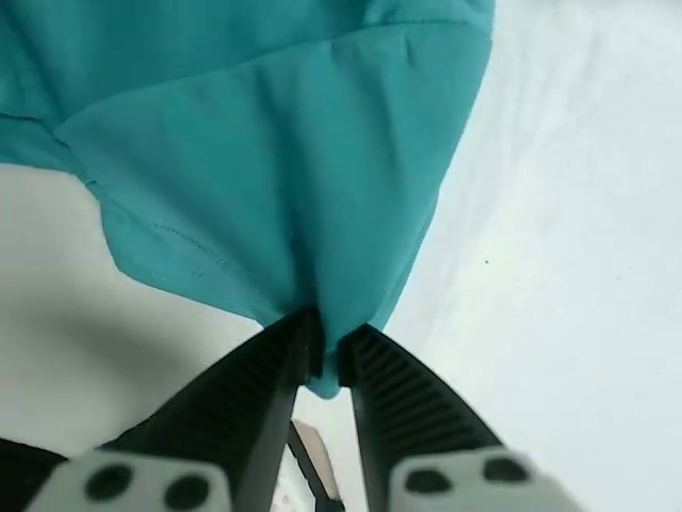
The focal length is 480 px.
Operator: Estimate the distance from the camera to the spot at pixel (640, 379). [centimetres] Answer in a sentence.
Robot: It's roughly 21.1 cm from the lens.
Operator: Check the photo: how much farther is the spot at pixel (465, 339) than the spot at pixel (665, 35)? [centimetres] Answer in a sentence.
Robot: The gap is 5.2 cm.
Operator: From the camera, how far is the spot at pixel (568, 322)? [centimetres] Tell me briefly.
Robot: Maybe 20.1 cm.
